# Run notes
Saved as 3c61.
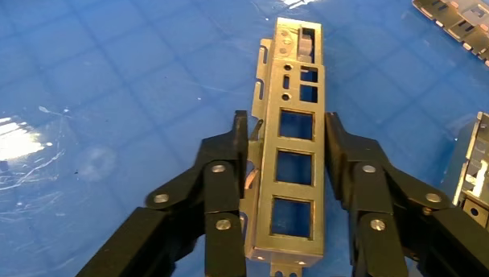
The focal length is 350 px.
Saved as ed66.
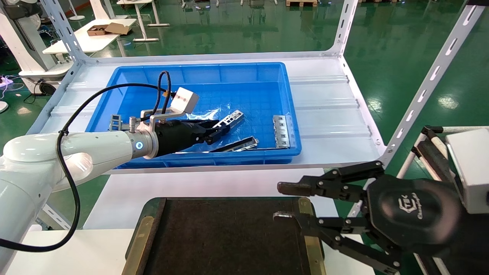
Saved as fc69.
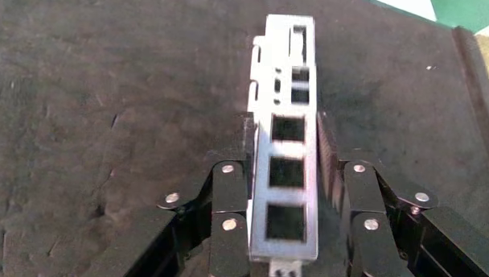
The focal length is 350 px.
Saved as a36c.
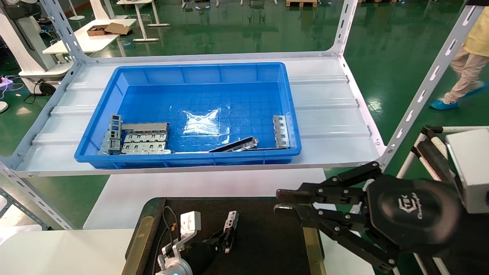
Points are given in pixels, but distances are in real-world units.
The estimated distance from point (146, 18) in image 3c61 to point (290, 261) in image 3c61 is 165 mm.
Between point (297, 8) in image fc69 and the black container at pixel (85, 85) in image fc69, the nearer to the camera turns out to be the black container at pixel (85, 85) in image fc69.
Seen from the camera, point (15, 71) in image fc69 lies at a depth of 158 mm.
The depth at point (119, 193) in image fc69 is 162 mm.
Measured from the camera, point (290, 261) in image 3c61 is 139 mm away.
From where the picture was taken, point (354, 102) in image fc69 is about 233 mm away.
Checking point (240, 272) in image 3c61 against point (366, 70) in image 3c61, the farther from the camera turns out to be point (366, 70) in image 3c61.
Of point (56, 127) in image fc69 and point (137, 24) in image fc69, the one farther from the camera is point (137, 24) in image fc69.
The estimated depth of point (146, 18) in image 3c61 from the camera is 217 mm.
